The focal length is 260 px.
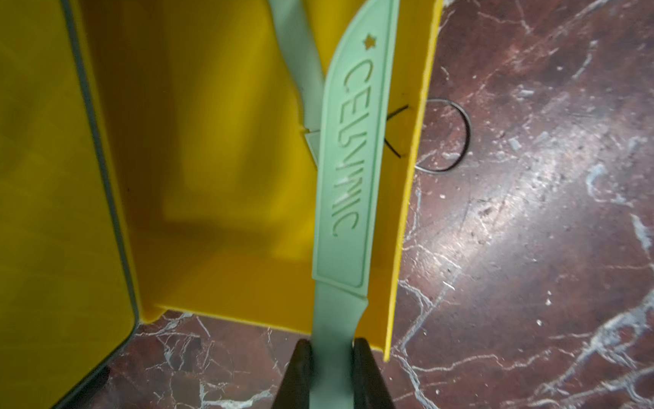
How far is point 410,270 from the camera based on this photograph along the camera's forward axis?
17.1 centimetres

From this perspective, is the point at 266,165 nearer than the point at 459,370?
Yes

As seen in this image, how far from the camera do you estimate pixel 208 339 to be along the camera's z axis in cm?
23.6

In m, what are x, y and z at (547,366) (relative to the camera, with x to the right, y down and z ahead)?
(0.151, 0.104, 0.172)

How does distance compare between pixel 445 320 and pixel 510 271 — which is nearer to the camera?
pixel 510 271

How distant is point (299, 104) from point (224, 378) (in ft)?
0.820

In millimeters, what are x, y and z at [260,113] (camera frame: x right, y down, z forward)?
(-40, -51, 154)

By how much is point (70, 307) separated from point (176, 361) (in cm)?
20.4

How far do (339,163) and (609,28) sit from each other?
5.68 inches

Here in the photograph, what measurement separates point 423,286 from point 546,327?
81 mm

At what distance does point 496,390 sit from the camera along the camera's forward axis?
0.187 metres

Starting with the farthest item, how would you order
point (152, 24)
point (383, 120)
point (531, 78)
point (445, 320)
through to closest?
point (445, 320) > point (152, 24) > point (531, 78) > point (383, 120)

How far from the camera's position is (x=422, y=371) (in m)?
0.196

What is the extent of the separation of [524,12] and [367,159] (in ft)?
0.381

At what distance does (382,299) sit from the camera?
108 mm

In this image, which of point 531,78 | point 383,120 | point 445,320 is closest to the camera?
point 383,120

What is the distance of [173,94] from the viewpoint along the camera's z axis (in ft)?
0.526

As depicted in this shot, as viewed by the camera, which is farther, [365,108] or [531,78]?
[531,78]

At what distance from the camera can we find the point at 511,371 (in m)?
0.179

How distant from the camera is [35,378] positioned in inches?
3.42

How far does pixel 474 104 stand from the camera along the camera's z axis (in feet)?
0.439

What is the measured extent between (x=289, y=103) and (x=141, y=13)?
9.6cm

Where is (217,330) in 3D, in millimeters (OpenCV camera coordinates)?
(-97, 105, 229)
